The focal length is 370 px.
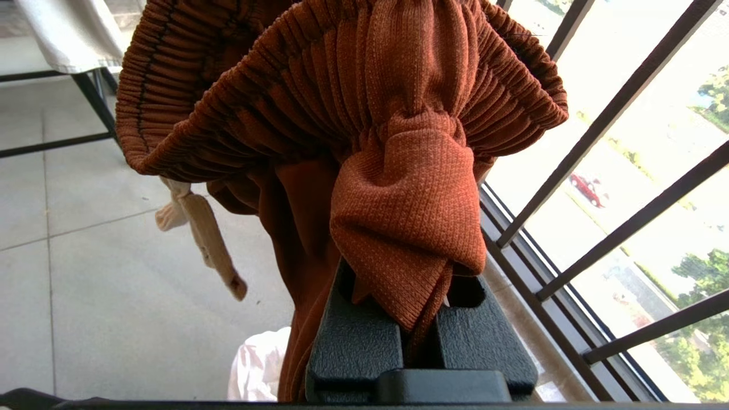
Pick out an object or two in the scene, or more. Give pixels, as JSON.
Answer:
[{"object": "bunched waistband", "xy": [398, 86]}]

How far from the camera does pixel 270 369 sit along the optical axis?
1.809 feet
